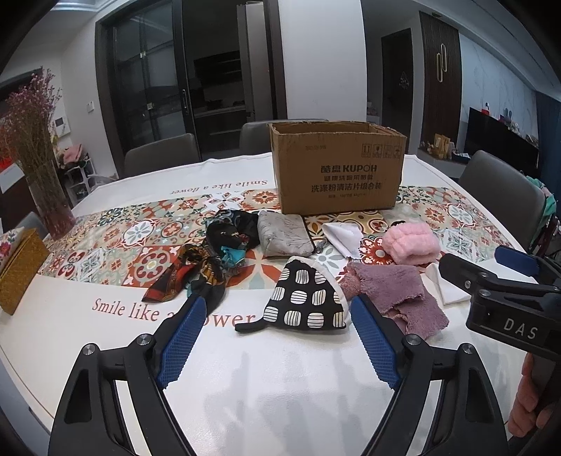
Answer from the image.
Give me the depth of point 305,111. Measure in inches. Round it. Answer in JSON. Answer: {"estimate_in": 52}
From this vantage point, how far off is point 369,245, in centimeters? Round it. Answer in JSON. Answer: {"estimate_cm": 32}
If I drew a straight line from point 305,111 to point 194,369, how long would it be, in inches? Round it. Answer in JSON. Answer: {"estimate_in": 62}
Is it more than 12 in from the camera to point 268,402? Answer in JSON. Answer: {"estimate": false}
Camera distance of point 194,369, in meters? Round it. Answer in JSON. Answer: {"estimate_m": 0.18}
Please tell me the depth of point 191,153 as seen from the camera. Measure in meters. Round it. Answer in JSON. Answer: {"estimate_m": 0.76}
